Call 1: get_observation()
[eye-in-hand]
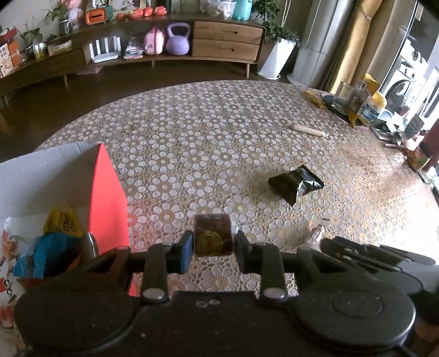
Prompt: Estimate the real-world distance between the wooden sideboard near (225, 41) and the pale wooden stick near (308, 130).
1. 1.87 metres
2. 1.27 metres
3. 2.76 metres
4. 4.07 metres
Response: 2

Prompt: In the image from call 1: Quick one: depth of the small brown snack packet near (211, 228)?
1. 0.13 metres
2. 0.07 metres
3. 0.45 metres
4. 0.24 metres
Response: 1

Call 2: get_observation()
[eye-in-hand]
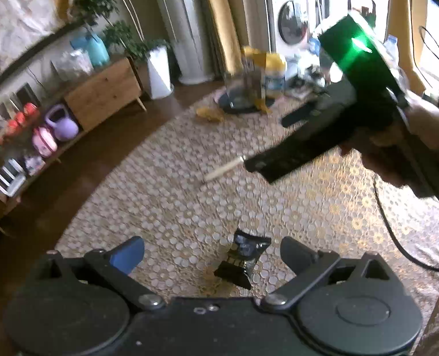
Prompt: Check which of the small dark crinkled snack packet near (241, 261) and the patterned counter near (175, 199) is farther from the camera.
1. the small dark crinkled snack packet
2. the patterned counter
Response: 2

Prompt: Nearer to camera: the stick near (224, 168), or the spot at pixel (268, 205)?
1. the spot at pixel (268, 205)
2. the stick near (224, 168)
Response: 1

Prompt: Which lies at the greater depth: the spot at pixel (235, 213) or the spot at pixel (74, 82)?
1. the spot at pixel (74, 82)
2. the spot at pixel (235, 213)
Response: 1

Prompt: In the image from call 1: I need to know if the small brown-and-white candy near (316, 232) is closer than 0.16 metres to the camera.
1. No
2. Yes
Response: 1

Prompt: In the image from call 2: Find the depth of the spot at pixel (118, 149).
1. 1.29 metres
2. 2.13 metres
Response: 1

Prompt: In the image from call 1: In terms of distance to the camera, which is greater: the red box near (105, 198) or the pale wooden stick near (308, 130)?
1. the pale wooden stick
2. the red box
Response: 1

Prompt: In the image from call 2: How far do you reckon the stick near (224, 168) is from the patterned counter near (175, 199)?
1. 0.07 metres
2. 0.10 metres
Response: 2

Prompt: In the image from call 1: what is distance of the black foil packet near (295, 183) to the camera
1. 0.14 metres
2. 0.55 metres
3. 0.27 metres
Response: 3

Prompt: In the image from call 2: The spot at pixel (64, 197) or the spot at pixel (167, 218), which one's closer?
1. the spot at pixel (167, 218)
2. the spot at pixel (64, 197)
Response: 1

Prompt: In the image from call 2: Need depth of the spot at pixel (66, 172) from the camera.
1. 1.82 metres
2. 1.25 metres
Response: 2

